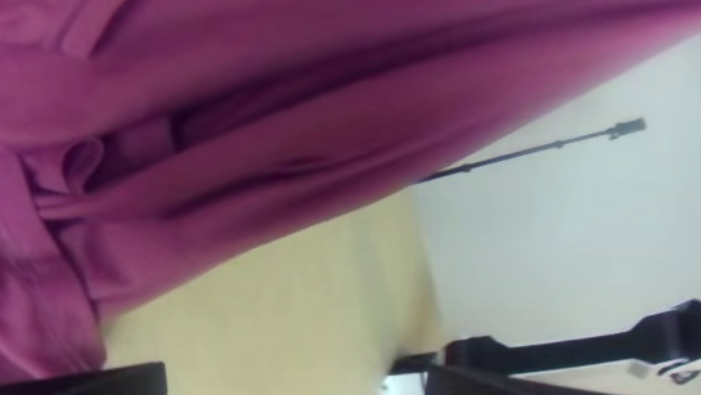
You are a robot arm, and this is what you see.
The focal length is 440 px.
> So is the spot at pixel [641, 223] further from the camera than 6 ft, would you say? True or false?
False
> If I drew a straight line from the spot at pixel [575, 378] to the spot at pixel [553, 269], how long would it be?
About 3.4 ft apart.
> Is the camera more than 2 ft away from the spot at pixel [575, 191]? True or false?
True
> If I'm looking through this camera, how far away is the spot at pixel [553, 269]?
Depth: 4.5 ft.
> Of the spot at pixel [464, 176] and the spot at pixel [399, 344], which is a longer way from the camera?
My answer is the spot at pixel [464, 176].
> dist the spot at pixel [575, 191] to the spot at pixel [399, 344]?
Approximately 3.3 ft.
